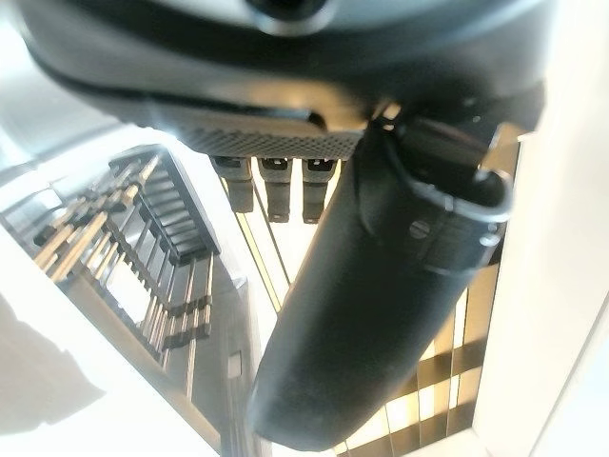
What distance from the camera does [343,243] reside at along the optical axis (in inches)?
2.51

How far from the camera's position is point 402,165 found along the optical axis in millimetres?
56

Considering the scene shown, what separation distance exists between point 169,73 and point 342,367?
0.235ft

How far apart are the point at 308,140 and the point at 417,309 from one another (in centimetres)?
4.6

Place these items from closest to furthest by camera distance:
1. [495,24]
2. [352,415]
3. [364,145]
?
[495,24] < [364,145] < [352,415]

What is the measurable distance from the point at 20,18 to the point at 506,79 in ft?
0.23

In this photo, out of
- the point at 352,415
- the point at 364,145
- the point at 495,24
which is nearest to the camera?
the point at 495,24

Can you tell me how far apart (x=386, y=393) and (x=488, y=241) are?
4.8 cm

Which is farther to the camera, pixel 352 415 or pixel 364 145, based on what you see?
pixel 352 415

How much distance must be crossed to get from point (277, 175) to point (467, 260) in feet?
0.31

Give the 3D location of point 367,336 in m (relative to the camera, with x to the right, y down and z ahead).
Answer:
(0.012, 0.023, 0.070)

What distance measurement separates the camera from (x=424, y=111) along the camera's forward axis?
54 mm

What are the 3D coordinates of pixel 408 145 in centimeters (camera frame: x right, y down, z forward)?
(1.8, -1.8, 5.6)

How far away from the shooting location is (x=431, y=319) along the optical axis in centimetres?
6.7

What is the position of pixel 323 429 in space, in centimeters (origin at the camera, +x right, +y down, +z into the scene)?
(0.2, 5.6, 8.7)

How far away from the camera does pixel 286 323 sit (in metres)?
0.08

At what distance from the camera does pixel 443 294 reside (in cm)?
6.4

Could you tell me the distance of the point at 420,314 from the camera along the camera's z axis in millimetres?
66

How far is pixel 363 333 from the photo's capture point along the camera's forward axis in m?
0.07

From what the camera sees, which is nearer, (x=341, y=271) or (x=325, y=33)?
(x=325, y=33)

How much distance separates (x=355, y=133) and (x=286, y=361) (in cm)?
6.0

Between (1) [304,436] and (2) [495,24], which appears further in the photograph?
(1) [304,436]

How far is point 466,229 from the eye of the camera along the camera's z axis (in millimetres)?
57
